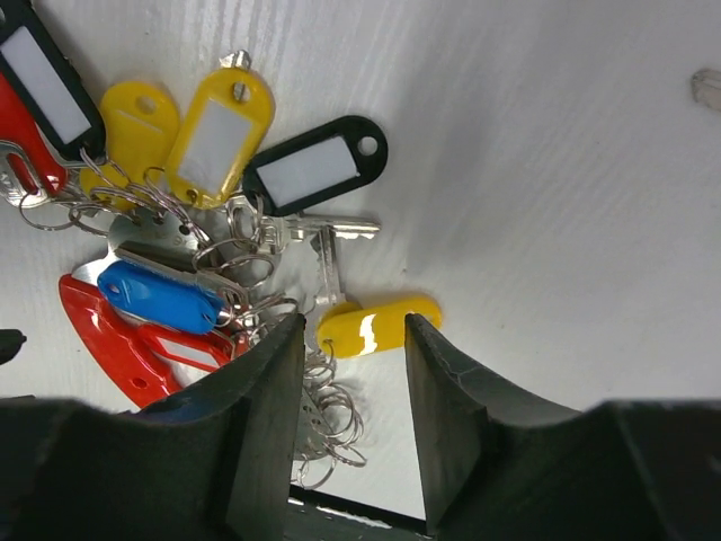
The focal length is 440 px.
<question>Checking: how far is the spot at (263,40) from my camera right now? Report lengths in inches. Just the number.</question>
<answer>4.8</answer>
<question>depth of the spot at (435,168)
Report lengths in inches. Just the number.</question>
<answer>5.4</answer>
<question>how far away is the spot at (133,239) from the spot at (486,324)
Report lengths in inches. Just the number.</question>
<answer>5.3</answer>
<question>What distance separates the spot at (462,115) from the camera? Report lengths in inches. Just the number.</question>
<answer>5.1</answer>
